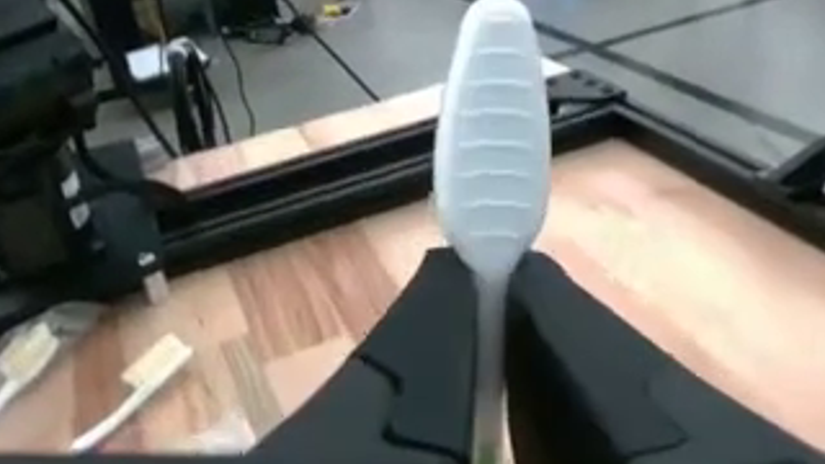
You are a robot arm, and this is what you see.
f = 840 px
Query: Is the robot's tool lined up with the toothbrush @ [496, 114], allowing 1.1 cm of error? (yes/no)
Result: no
